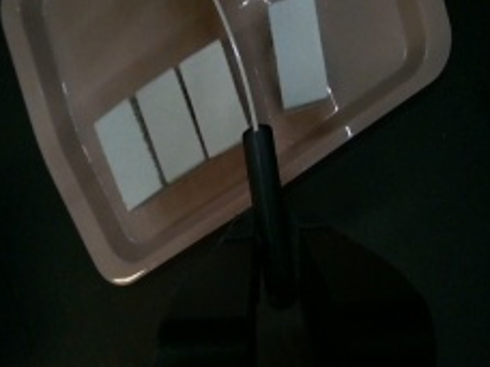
The physical width of the sushi roll comes out to twenty millimetres.
The distance between the lens and the sushi roll is one hundred forty-six millimetres.
